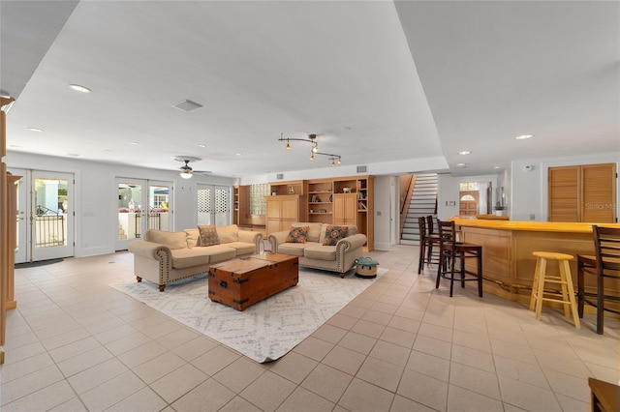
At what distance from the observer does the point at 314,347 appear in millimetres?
2348

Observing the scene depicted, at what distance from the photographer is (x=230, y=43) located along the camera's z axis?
1.80 metres

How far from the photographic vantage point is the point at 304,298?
3.59 metres

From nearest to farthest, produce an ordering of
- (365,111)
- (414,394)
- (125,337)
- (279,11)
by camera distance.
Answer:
1. (279,11)
2. (414,394)
3. (125,337)
4. (365,111)

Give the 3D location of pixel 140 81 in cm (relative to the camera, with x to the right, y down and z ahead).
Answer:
(-162, -119, 238)

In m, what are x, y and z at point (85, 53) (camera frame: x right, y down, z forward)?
(-1.76, -1.20, 1.95)

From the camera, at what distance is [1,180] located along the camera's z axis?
6.17 ft

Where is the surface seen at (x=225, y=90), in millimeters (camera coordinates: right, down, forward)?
(-876, -1196, 2570)

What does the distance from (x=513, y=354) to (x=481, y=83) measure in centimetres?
238

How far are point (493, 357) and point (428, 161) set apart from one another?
16.9ft

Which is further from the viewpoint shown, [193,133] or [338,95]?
[193,133]

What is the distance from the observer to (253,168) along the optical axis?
319 inches

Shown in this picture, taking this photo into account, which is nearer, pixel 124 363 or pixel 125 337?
pixel 124 363

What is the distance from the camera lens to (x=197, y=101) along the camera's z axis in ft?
9.28

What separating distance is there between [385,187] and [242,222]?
240 inches

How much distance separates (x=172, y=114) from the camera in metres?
3.24

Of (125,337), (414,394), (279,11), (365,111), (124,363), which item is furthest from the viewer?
(365,111)

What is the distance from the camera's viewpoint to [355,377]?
1936mm

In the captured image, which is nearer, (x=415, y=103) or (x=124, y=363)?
(x=124, y=363)

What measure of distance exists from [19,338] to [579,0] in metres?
4.97

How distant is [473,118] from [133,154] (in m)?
6.56

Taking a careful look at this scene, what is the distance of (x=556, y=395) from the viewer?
5.74 feet

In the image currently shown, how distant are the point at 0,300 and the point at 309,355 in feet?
8.25
